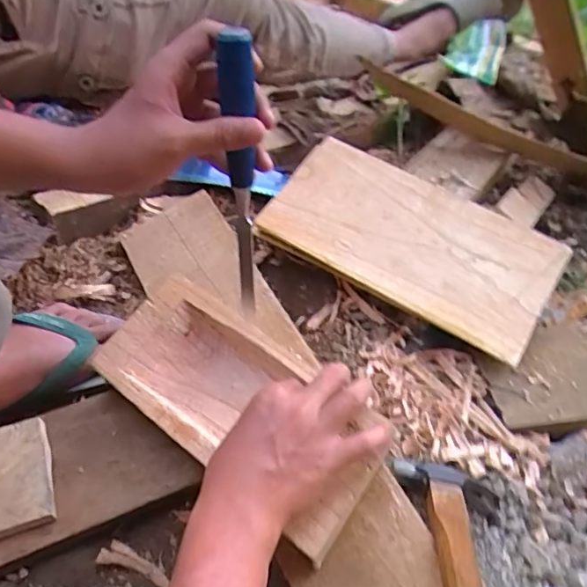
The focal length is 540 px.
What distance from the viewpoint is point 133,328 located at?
1.636 feet

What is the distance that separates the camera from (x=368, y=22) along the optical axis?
1006 mm

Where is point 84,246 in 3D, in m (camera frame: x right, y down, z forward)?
(-0.256, -0.057, 0.660)

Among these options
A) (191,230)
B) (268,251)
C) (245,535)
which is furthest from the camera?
(268,251)

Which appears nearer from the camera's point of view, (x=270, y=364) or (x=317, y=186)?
(x=270, y=364)

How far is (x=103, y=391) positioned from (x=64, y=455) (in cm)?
7.1

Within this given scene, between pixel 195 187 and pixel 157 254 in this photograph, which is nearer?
pixel 157 254

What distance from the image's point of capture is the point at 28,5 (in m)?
0.65

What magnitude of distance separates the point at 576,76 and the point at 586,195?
23.9 cm

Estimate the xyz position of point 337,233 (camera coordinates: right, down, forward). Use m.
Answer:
(0.052, -0.071, 0.641)

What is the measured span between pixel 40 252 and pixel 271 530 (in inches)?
16.98

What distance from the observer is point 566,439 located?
1.796 ft

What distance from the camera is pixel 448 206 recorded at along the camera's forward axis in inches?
25.89

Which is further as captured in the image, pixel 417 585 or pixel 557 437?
pixel 557 437

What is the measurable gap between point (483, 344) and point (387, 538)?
0.22 metres

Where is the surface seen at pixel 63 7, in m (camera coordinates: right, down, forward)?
(-0.286, -0.357, 0.675)

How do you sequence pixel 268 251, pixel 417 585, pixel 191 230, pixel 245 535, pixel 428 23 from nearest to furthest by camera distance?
pixel 245 535, pixel 417 585, pixel 191 230, pixel 268 251, pixel 428 23

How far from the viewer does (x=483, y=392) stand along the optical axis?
562 mm

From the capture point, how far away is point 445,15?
1029 mm

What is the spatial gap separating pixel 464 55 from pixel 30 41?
686mm

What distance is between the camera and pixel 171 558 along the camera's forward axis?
1.640ft

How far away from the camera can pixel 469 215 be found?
642 mm

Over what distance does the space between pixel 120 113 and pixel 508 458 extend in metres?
0.46
